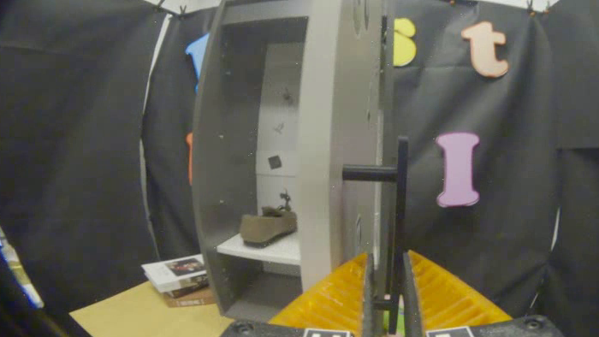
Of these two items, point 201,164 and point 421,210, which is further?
point 421,210

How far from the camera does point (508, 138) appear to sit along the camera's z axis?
825mm

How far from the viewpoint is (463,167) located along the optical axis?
0.889m

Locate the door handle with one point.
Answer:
(400, 221)

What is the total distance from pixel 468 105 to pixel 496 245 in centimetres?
65.2

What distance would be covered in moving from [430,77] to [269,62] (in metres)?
0.588

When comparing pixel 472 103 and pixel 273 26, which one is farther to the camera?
pixel 472 103

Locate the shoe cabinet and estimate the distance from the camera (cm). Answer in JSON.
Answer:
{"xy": [211, 178], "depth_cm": 61.3}

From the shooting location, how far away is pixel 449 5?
2.806ft

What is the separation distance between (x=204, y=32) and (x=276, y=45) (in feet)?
2.321

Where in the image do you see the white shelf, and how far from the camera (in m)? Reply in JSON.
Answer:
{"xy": [268, 251], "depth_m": 0.606}

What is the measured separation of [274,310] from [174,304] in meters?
0.400

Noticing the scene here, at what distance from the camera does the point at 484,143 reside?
85.1cm

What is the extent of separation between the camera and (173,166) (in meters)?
1.218

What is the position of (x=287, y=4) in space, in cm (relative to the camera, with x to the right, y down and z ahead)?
(-5.2, -38.5, 49.5)

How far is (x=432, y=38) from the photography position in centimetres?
88.6

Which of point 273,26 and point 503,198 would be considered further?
point 503,198

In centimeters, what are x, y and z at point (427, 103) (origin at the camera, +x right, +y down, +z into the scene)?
(45.7, -27.3, 91.8)

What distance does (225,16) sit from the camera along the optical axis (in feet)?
1.784

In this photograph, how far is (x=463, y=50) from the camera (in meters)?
0.848
